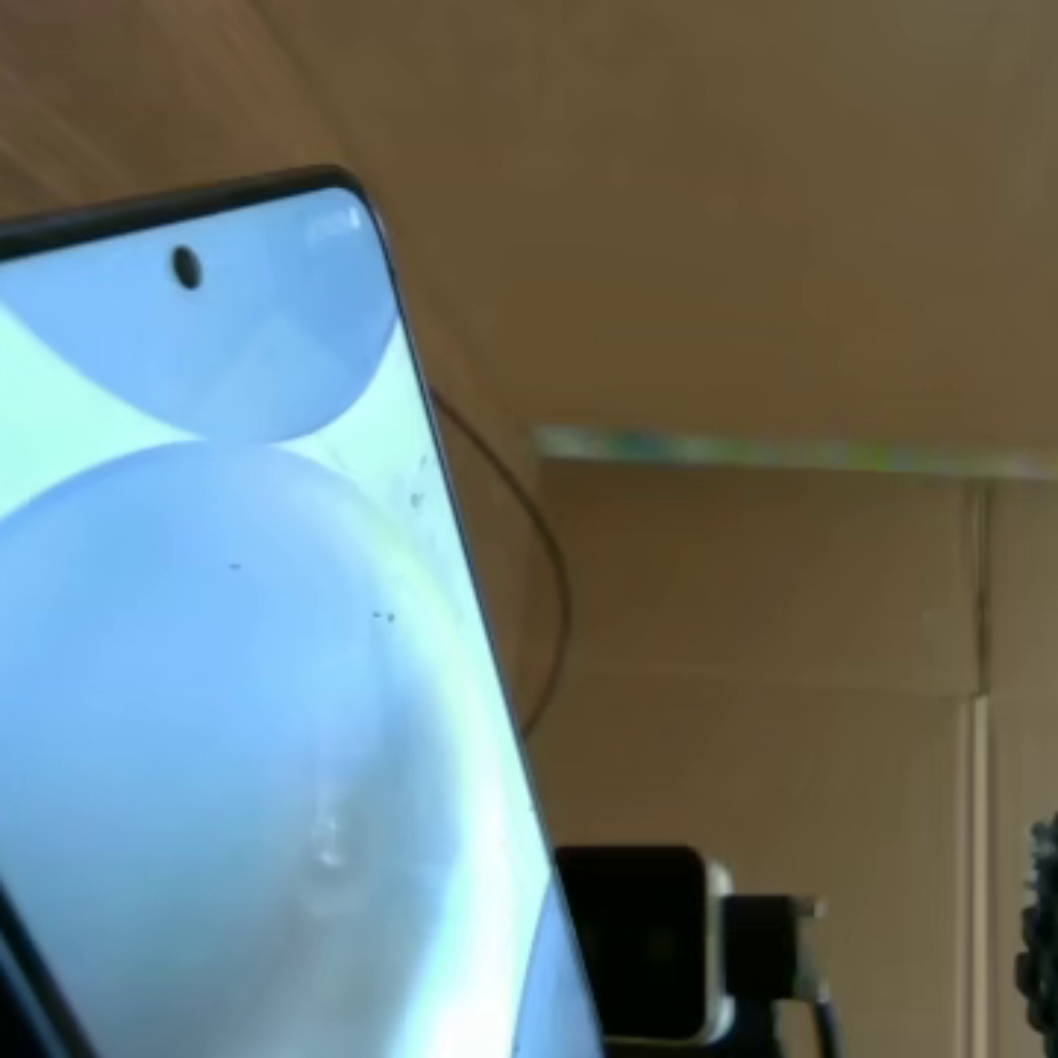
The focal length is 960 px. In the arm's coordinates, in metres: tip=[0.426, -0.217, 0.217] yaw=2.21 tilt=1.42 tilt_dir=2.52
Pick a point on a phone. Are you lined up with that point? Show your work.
Phone: at (60, 542)
Where the gripper would land if lowered straight down: (402, 850)
Offset right in the image ~ -0.033 m
Offset up in the image ~ 0.037 m
Image right, in the arm's axes = (cos(yaw), sin(yaw)) = (cos(2.21), sin(2.21)) = (-0.597, 0.803)
Image up, in the arm's axes = (-sin(yaw), cos(yaw)) = (-0.803, -0.597)
Move = offset right * image right + offset up * image up = -0.033 * (-0.597, 0.803) + 0.037 * (-0.803, -0.597) = (-0.010, -0.049) m
New position = tip + move = (0.426, -0.217) + (-0.010, -0.049) = (0.416, -0.266) m
Length of the move = sqrt((-0.010)**2 + (-0.049)**2) = 0.050 m
Lined up (within 0.02 m)? 0.050 >= 0.02, so no
